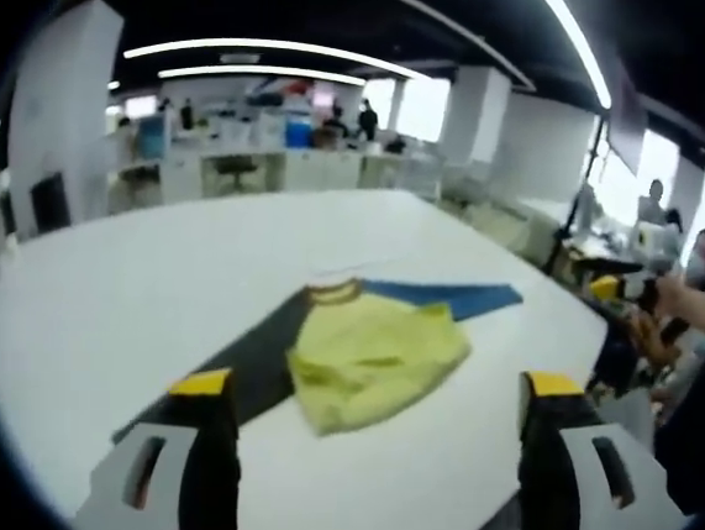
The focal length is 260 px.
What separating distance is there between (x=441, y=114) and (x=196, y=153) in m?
4.560

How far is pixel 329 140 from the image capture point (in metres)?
2.376

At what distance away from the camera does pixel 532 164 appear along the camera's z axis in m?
3.738

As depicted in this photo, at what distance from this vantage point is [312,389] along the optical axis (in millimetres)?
331

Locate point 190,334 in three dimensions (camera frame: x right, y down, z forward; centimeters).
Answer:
(-28.7, 12.0, 38.8)

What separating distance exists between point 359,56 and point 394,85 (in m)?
1.433

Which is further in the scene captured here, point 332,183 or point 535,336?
point 332,183

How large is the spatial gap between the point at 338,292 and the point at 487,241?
695 mm

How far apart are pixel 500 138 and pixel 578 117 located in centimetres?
173.9

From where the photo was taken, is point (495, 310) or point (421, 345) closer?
point (421, 345)

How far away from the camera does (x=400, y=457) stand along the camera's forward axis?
269mm

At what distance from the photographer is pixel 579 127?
8.989ft

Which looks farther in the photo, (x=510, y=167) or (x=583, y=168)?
(x=510, y=167)

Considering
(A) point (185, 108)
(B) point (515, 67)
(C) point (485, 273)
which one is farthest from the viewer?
(A) point (185, 108)

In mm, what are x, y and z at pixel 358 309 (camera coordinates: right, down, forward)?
(11, 86, 506)

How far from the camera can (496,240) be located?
118.86 inches

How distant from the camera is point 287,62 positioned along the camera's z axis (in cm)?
479.0

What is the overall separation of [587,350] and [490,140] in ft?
14.809

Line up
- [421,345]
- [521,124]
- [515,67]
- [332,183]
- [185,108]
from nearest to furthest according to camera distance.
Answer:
[421,345] < [332,183] < [515,67] < [521,124] < [185,108]

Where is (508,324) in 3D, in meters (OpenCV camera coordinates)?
(0.360, 0.140, 0.525)

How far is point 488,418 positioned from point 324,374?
26.6 cm

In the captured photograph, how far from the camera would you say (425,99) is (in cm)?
466.4

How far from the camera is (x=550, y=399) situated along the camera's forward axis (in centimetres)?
6.7
